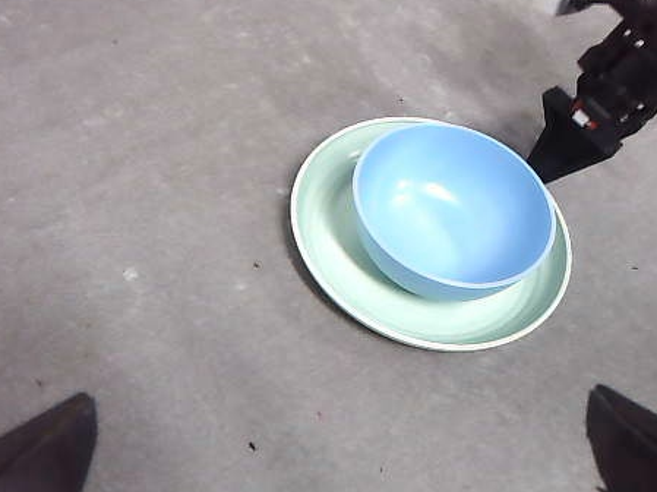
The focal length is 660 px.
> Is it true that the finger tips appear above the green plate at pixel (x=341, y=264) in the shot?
No.
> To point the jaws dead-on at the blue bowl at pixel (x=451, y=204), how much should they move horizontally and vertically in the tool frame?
8 centimetres right, 7 centimetres down.
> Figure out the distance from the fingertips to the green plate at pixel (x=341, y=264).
32 centimetres.
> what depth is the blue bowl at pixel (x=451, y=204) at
50 centimetres.
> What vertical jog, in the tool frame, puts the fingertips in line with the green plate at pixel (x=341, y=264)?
10 centimetres down.
